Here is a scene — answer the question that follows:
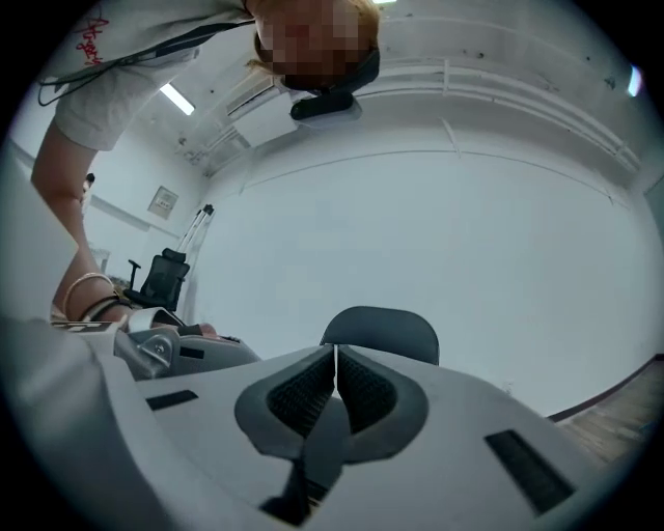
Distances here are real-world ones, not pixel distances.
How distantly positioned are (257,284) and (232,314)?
1.202ft

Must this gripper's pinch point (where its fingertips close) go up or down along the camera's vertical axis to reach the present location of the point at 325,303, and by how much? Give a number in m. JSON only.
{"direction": "down", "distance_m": 0.169}

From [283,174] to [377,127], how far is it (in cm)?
107.2

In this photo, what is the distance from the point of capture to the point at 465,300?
2.132 feet

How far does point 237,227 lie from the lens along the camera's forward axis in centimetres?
146.6

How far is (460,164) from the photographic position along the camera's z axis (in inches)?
32.97

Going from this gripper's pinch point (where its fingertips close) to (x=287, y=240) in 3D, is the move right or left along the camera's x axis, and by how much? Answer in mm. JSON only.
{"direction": "left", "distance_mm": 337}

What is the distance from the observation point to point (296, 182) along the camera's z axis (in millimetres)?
1335

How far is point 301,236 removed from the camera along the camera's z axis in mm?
1111

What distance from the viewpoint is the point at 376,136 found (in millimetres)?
1186

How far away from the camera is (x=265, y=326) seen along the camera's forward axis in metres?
0.999

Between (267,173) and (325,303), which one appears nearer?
(325,303)

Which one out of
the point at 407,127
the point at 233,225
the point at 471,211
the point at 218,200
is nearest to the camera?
the point at 471,211

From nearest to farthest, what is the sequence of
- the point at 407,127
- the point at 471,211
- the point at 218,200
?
the point at 471,211, the point at 407,127, the point at 218,200

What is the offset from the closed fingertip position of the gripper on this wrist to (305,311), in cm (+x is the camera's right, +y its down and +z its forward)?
(-16.4, 23.0, 82.2)

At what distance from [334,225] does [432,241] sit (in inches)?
24.33

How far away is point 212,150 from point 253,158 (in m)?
0.921

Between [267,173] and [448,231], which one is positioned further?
[267,173]

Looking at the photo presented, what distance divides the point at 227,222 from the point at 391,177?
1750 millimetres

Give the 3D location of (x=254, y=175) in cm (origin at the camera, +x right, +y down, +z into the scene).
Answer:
(-98.9, -113.0, 168.5)

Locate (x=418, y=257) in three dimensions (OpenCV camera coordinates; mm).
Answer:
(469, -43, 797)

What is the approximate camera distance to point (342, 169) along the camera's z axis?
1.179 meters

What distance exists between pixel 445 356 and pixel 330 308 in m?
0.664

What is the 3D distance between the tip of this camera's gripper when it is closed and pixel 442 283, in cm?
84.0

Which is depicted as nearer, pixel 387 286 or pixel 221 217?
pixel 387 286

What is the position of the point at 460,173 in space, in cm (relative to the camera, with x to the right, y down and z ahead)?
(89.0, -64.6, 82.3)

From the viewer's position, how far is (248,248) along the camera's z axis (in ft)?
4.239
